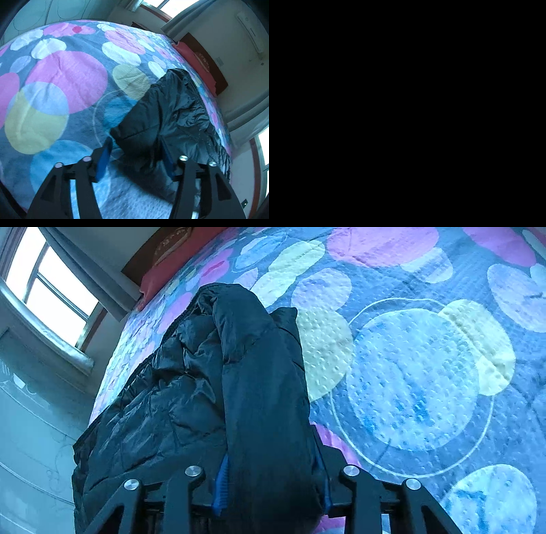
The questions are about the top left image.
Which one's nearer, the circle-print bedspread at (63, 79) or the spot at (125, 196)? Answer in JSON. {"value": "spot at (125, 196)"}
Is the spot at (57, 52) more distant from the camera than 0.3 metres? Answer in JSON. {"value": false}
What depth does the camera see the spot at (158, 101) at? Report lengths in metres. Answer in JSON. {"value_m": 0.145}
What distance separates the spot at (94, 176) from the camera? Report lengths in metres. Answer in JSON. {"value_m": 0.058}
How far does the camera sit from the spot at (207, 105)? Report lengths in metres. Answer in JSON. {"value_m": 0.588}
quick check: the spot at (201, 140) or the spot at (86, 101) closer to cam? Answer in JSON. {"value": "spot at (86, 101)"}
